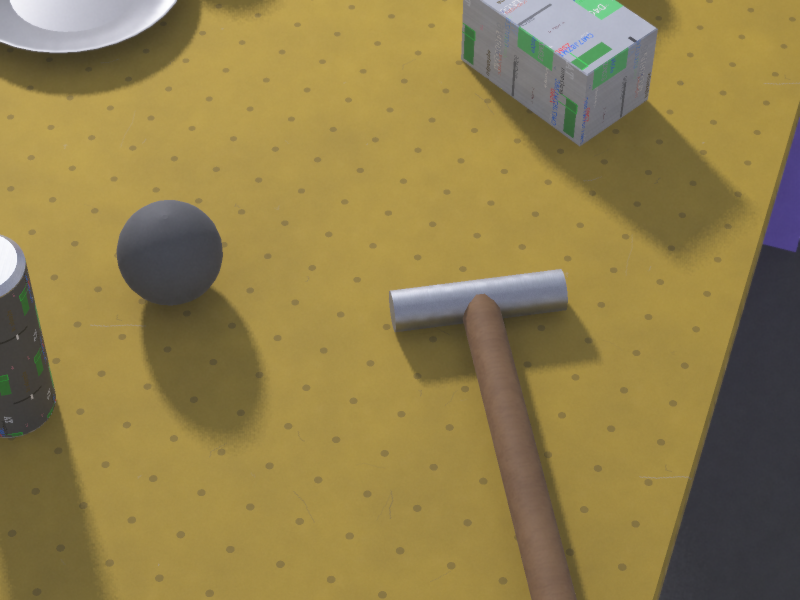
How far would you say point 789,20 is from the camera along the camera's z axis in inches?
54.56

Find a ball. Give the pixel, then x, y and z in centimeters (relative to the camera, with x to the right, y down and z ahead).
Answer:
(169, 252), at (-14.2, -2.9, 116.0)

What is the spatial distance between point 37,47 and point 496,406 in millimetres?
450

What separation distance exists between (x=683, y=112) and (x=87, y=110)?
16.44 inches

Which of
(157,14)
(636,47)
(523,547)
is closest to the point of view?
(523,547)

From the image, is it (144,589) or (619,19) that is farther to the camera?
(619,19)

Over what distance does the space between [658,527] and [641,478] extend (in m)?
0.04

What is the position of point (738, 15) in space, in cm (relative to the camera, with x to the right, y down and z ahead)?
(24.9, -20.9, 138.9)

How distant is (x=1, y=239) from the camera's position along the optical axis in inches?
41.94

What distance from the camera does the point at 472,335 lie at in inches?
45.98

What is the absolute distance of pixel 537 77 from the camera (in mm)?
1295

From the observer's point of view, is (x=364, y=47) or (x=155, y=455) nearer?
(x=155, y=455)

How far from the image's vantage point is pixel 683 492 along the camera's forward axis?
1.12 metres

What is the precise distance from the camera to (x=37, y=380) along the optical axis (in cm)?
111.4

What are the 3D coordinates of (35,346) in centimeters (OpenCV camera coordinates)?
(-21.2, 2.7, 109.7)

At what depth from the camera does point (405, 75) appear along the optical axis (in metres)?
1.35

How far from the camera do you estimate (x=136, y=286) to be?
117.6cm

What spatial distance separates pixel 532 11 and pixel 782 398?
894 millimetres
